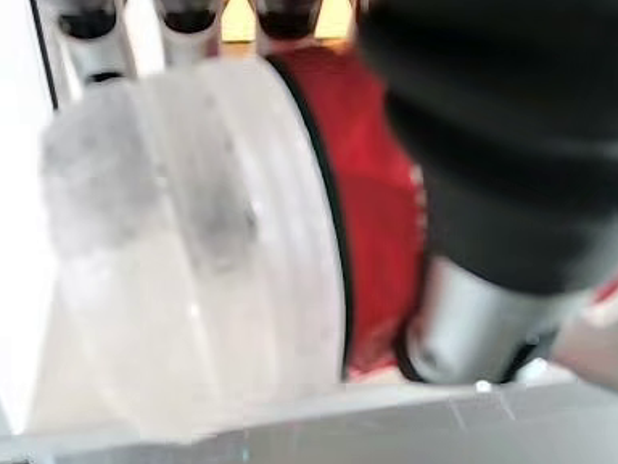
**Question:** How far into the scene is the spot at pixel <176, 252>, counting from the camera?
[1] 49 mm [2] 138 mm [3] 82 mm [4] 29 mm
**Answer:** [3]

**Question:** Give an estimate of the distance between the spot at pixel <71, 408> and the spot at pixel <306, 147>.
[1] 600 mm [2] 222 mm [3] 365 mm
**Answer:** [2]

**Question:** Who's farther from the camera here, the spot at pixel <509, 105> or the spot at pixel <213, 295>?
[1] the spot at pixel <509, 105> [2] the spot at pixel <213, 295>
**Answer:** [2]

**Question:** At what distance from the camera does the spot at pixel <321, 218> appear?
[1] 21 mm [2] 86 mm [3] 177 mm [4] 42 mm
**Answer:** [2]

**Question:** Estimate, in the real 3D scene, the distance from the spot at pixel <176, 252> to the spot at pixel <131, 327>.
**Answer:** 16 mm.

